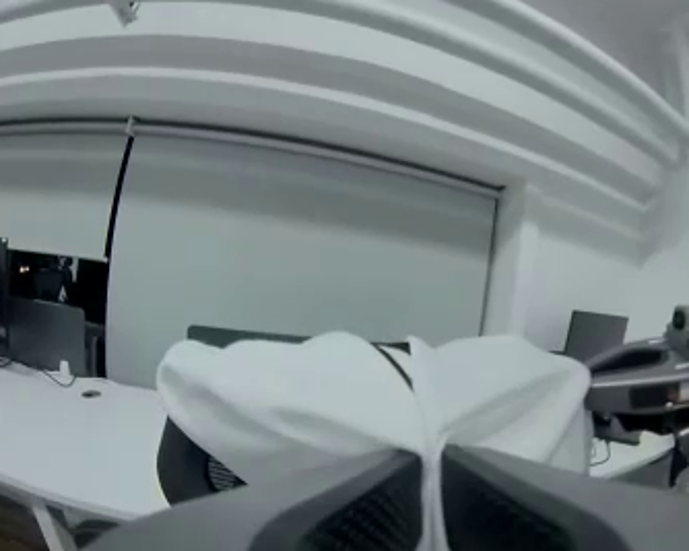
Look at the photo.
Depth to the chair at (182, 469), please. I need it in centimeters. 19.9cm.
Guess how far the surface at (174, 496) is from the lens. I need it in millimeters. 192mm.
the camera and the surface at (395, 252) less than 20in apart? No.
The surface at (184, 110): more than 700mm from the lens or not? Yes.
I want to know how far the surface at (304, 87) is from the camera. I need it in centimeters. 114.0cm.
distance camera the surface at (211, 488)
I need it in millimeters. 198mm.
